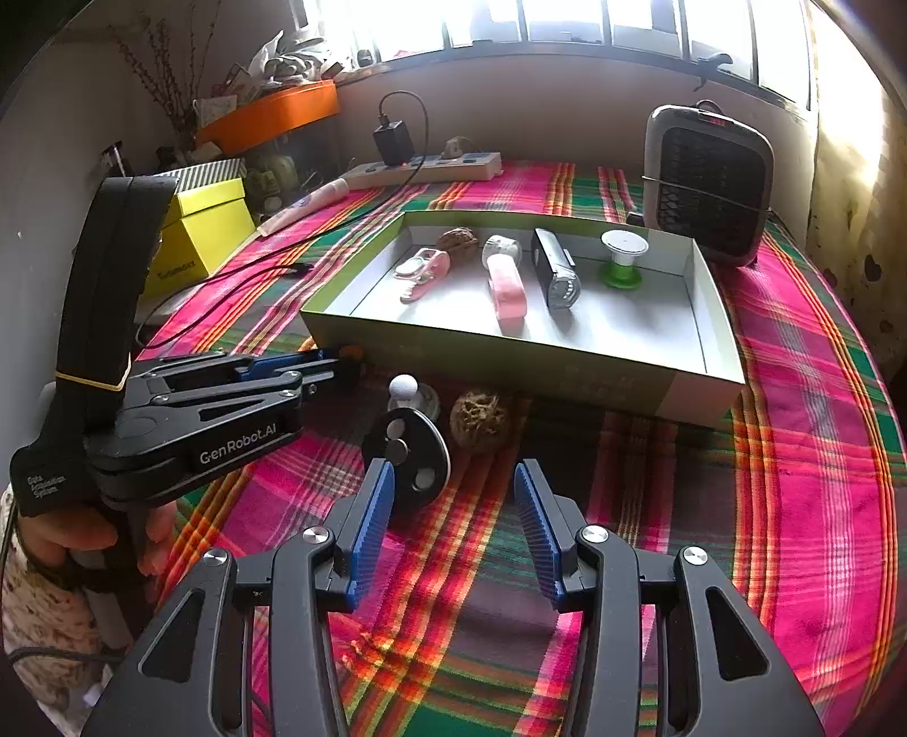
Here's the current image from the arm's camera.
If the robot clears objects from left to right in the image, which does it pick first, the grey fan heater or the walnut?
the walnut
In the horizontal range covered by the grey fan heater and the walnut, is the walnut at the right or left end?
left
